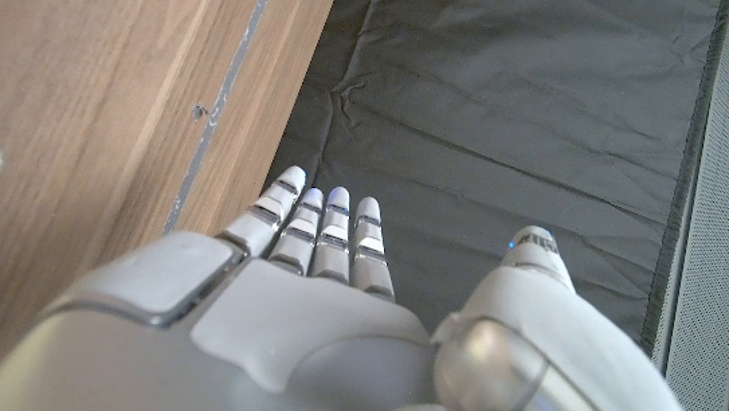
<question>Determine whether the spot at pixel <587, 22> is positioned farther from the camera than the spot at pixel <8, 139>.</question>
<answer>Yes</answer>
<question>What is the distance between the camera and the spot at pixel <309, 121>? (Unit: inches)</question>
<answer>Approximately 21.9 inches</answer>
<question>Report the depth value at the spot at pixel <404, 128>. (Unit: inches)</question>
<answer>Approximately 22.9 inches</answer>
